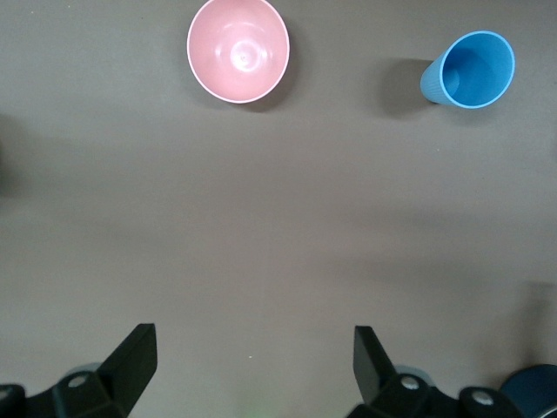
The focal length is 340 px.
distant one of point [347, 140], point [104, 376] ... Point [347, 140].
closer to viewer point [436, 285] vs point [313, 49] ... Point [313, 49].
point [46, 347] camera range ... 63.6 cm.
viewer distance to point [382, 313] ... 57.9 cm.
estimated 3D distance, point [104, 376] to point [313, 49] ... 48.2 cm.
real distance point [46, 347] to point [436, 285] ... 72.4 cm.
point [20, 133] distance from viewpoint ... 53.7 cm.
